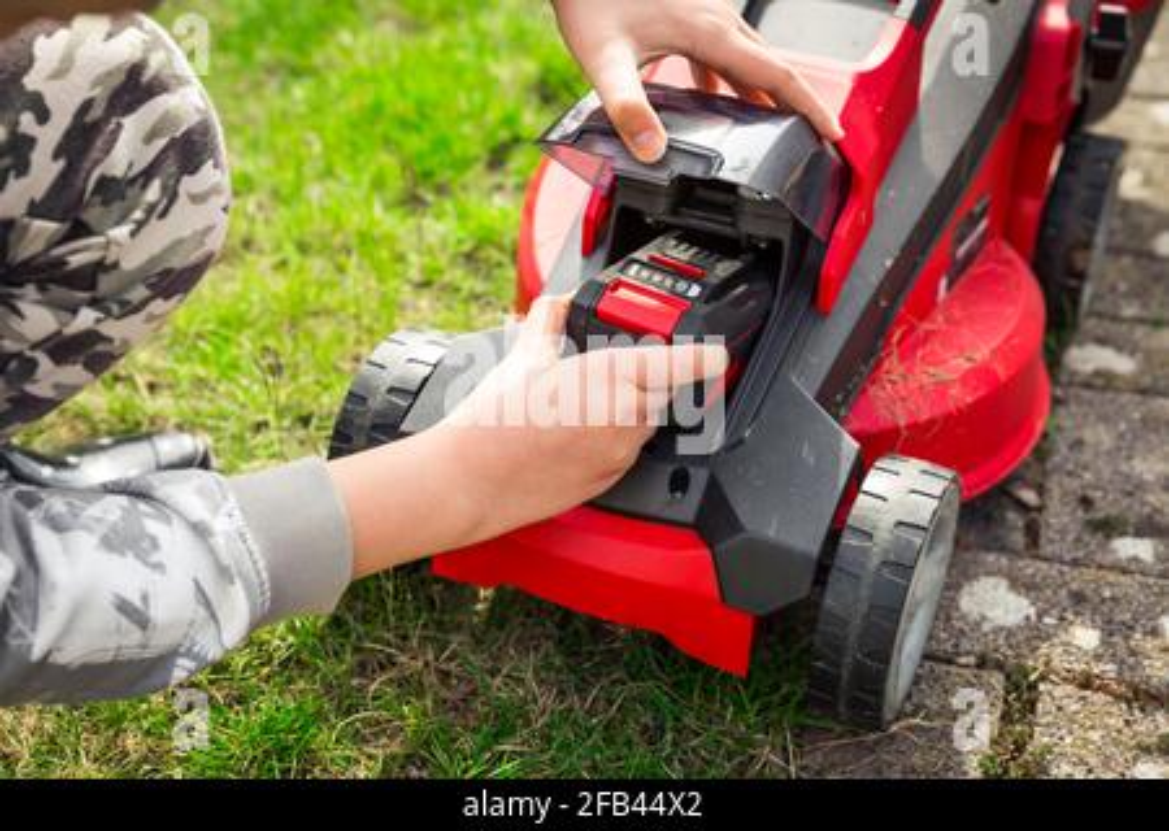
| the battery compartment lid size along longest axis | 0.15 meters. |
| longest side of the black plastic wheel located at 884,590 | 0.14 meters. |
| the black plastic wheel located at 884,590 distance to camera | 1.29 meters. |
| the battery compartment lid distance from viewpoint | 1.29 meters. |
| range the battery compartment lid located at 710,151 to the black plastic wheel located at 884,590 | 0.24 meters. |
